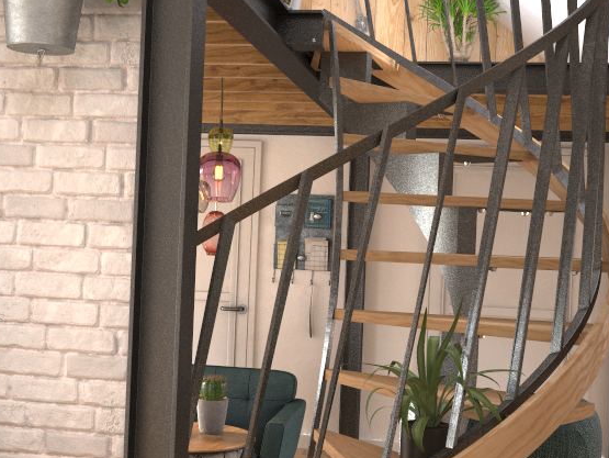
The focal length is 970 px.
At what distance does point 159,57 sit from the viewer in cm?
257

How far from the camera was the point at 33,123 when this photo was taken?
2669mm

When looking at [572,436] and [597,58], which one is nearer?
[597,58]

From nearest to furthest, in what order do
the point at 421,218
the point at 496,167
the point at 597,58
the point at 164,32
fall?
the point at 164,32 < the point at 496,167 < the point at 597,58 < the point at 421,218

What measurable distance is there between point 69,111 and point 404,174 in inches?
74.4

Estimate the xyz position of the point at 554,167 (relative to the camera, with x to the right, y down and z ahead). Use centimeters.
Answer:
(104, -26, 408)

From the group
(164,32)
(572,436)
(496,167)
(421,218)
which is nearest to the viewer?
(164,32)

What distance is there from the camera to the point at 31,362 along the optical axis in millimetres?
2664

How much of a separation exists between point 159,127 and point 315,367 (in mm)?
4951

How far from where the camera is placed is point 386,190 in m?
7.25

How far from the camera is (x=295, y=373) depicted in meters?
7.34

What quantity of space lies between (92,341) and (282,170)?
4814 mm

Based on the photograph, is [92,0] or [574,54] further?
[574,54]

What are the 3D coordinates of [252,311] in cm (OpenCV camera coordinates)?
(-39, 62, 737)

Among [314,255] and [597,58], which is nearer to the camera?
[597,58]

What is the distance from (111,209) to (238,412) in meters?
3.47

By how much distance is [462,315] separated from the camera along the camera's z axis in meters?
3.64

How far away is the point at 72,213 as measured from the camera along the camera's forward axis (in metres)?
2.65

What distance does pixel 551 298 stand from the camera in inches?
277

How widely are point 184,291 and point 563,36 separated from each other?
1454 mm

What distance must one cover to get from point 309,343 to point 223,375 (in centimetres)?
148

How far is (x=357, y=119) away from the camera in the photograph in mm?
4325

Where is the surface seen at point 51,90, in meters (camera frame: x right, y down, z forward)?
(-0.70, -0.38, 2.66)
